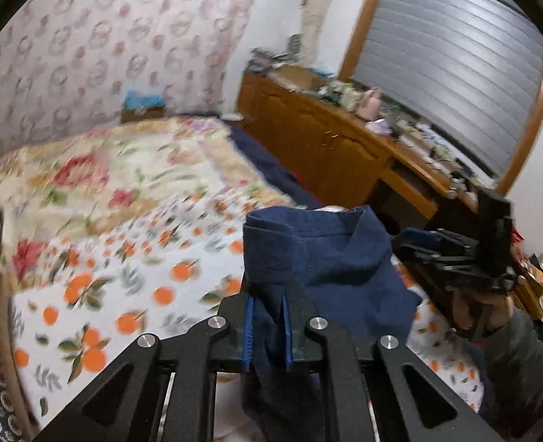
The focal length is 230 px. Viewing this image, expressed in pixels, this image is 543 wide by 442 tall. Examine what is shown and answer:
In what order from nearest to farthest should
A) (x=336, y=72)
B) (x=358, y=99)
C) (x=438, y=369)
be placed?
(x=438, y=369) → (x=358, y=99) → (x=336, y=72)

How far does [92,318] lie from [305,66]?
6.746 feet

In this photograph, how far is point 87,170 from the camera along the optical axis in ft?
2.125

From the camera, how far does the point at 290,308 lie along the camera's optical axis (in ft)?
0.279

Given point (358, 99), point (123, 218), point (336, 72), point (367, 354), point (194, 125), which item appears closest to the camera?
point (367, 354)

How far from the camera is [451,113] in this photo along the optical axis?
3.362 ft

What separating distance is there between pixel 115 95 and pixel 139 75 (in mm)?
232

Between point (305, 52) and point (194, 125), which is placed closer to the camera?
point (194, 125)

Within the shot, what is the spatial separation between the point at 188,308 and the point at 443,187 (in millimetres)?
1199

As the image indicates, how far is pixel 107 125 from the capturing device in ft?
4.366

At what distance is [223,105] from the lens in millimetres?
1847

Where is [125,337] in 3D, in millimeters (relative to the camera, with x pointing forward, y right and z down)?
(158, -132, 105)

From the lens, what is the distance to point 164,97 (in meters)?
1.478

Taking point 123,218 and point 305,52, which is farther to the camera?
point 305,52

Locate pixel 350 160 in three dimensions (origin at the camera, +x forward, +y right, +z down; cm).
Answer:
(125.3, 45.8, -35.3)

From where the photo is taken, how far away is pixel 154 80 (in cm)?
134.5

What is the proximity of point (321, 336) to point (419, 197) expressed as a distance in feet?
3.878

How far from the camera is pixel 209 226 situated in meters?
0.512

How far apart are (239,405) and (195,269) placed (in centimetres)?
14.7

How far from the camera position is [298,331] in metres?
0.073

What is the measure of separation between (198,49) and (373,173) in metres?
1.556

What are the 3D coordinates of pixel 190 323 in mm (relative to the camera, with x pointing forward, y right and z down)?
(191, -76, 96)
